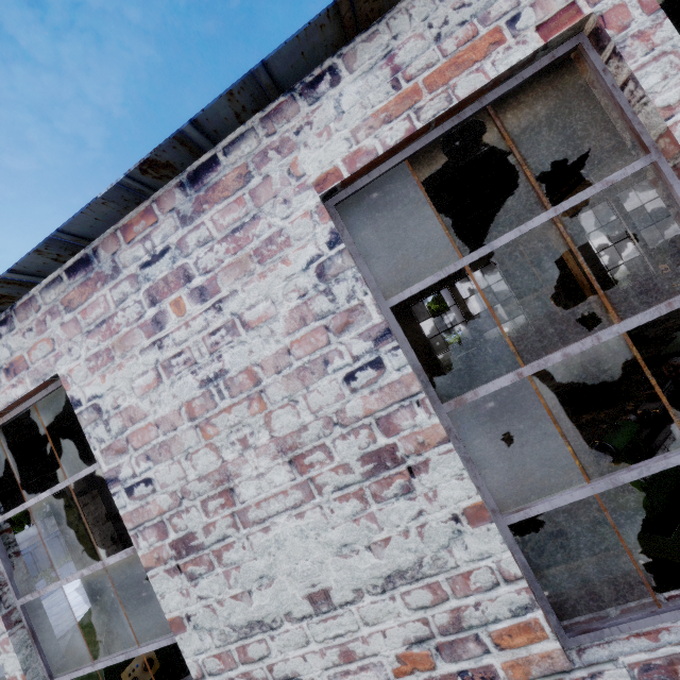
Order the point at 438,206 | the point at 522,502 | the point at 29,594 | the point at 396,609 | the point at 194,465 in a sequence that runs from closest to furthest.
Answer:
1. the point at 396,609
2. the point at 194,465
3. the point at 29,594
4. the point at 438,206
5. the point at 522,502

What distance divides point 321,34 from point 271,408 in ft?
7.57

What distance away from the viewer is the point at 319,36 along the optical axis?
6.52 feet

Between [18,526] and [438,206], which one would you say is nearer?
[438,206]

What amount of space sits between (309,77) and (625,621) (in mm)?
3821

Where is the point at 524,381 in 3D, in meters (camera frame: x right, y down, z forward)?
(6.09, 1.39, 11.23)

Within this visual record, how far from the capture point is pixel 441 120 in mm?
2070

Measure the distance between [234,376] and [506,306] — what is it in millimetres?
23277

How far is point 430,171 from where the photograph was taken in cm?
374

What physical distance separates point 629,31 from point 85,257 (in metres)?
3.74

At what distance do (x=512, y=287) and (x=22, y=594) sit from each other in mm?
14554

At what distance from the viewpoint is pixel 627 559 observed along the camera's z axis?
11.7 ft

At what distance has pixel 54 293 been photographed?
2766 millimetres

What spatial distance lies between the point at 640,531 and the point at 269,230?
3871mm

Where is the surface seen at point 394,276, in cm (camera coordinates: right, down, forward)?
(130, -150, 808)

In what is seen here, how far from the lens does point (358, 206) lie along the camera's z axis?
3457 millimetres

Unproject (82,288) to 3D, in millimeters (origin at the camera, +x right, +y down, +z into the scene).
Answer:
(-2043, -409, 2695)

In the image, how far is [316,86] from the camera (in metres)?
2.17

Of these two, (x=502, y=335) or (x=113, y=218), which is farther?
(x=502, y=335)

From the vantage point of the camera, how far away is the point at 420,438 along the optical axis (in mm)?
2100

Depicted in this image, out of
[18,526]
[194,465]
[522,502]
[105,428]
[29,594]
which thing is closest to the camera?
[194,465]

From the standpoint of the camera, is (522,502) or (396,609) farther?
(522,502)

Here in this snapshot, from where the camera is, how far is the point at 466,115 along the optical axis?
6.82 feet
